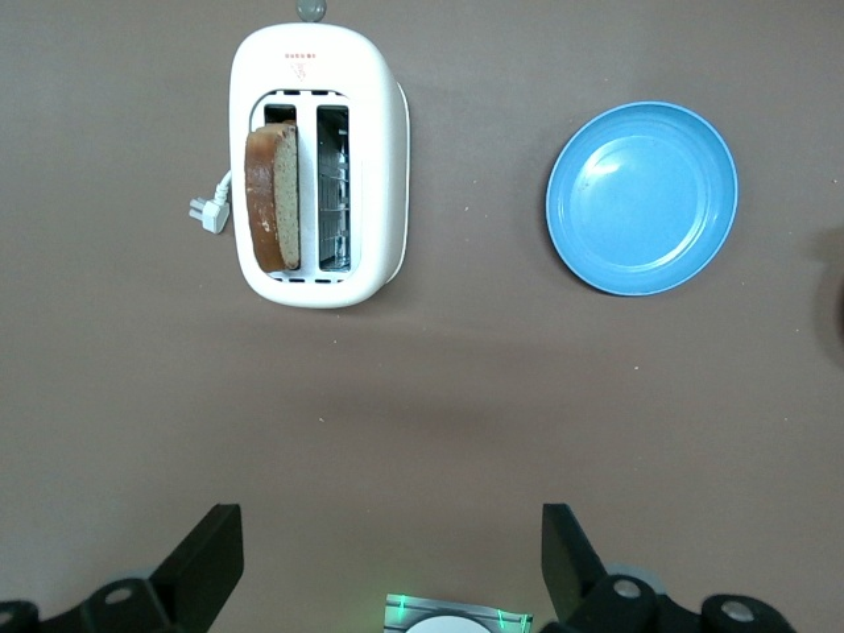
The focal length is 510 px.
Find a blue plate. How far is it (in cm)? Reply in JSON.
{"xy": [642, 187], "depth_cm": 54.0}
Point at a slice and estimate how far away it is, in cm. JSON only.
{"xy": [271, 145], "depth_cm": 33.9}
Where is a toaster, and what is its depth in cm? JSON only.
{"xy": [321, 79], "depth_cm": 38.5}
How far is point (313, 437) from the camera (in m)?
0.626
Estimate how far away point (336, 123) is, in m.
0.421
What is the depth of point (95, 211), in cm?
57.4
